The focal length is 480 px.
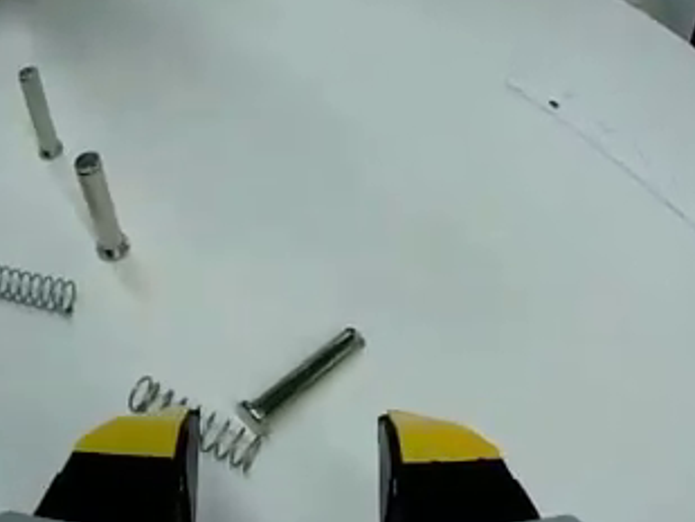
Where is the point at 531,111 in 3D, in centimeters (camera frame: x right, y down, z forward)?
(15.5, -11.8, 35.9)

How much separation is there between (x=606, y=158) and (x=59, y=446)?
0.400 metres

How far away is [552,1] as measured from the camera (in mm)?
575

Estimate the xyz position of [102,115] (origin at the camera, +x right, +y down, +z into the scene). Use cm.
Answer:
(-15.8, -9.3, 26.9)

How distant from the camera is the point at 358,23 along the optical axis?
402mm

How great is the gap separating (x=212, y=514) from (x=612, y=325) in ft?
0.728

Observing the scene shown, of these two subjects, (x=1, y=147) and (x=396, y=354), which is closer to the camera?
(x=396, y=354)

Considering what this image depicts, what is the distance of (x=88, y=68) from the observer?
300 mm

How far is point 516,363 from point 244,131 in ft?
0.670

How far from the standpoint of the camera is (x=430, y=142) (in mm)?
305

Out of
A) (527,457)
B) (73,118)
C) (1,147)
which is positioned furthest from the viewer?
(73,118)

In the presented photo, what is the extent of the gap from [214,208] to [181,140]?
60 mm

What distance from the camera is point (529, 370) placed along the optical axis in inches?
8.45

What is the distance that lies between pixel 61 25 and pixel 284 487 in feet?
1.364

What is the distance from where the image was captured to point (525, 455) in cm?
18.8

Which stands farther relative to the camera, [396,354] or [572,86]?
[572,86]

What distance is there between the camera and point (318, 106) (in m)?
0.309

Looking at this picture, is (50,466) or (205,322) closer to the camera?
(50,466)

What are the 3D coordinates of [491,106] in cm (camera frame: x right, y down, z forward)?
(11.5, -11.7, 34.8)

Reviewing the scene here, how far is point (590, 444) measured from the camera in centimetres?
19.5

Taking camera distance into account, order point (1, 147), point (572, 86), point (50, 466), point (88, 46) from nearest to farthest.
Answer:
point (50, 466) < point (1, 147) < point (88, 46) < point (572, 86)

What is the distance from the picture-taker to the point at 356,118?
30.8cm

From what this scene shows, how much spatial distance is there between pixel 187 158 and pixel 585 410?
0.254 m
